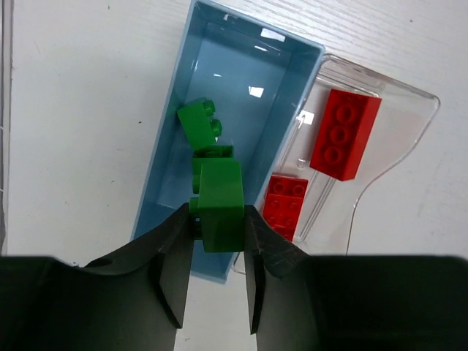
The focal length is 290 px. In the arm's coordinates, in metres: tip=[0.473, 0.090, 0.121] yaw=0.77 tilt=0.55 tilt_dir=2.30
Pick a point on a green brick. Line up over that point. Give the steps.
Green brick: pixel (221, 205)
Where the gripper would land: (218, 210)
Error right in the image ≈ 0.002 m
Error up in the image ≈ 0.013 m
Image right, in the arm's axes = (cos(yaw), sin(yaw)) = (cos(0.77), sin(0.77)) = (0.718, 0.696)
Image up, in the arm's axes = (-sin(yaw), cos(yaw)) = (-0.696, 0.718)
Move = error right × image right + error up × image up = 0.002 × (0.718, 0.696) + 0.013 × (-0.696, 0.718) = (-0.008, 0.011) m
New position = tip + move = (0.473, 0.090) + (-0.008, 0.011) = (0.465, 0.101) m
Length of the move = √((-0.008)² + 0.011²) = 0.014 m
Lined up to begin with (within 0.02 m)? 0.014 < 0.02, so yes
